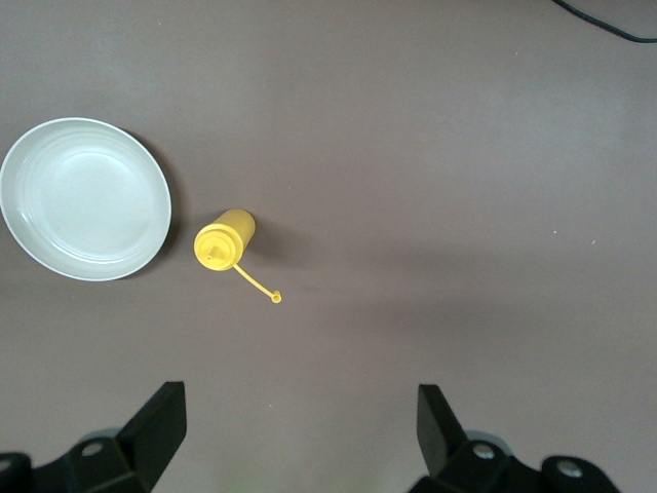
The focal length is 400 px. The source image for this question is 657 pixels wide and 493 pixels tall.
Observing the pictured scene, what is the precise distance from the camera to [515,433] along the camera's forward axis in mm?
640

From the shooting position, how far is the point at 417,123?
51.4 centimetres

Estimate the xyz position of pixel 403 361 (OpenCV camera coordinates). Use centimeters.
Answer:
(10.8, 16.8, 59.2)

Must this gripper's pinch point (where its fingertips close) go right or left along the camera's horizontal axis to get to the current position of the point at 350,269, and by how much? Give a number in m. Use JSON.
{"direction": "right", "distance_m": 0.038}

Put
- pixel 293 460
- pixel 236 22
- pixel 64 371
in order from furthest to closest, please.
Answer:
pixel 293 460
pixel 64 371
pixel 236 22

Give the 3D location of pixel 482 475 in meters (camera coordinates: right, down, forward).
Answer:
(0.037, 0.055, 0.095)

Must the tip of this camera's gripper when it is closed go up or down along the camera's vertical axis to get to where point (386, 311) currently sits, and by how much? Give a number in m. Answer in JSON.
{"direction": "down", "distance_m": 0.031}

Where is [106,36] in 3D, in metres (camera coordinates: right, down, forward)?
(-0.264, -0.249, 0.462)

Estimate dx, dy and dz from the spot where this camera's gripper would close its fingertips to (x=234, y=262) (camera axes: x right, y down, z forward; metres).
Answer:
(-0.084, -0.046, 0.228)

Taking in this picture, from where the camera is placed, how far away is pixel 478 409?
62.3 cm

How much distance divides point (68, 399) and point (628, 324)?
2.770 ft

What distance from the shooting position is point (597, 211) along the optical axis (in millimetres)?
563

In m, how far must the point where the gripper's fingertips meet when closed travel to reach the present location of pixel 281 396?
0.459

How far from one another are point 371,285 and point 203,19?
0.394 metres

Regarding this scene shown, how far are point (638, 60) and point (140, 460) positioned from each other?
68.7 centimetres

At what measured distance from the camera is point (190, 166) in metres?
0.502

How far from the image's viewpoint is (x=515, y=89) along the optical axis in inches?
20.29

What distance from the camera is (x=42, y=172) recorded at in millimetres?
480

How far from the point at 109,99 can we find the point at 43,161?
0.110 metres

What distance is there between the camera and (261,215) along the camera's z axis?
52.3 centimetres

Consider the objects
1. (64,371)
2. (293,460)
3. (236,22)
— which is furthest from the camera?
(293,460)

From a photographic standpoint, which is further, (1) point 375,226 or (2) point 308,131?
(1) point 375,226

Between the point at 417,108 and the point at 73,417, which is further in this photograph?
the point at 73,417

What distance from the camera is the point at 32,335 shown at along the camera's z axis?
53.6cm

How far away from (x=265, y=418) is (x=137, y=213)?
1.140 feet

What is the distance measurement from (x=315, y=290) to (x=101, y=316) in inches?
11.61

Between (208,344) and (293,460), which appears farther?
(293,460)
